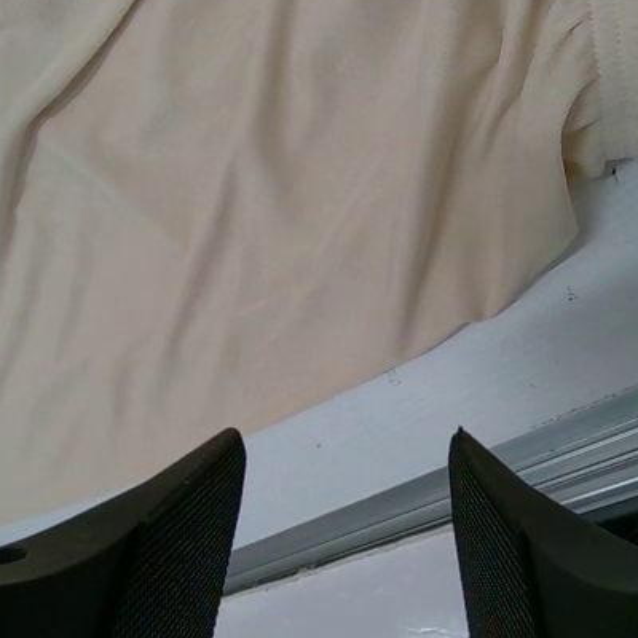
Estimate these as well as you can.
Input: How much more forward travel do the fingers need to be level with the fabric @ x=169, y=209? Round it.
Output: Depth-wise, along the approach, the fabric lies in front of the fingers by 16 centimetres.
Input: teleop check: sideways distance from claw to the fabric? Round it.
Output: Laterally, the fabric lies away from the gripper tips by 9 centimetres to the left.
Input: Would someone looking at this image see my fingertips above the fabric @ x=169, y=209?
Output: No.
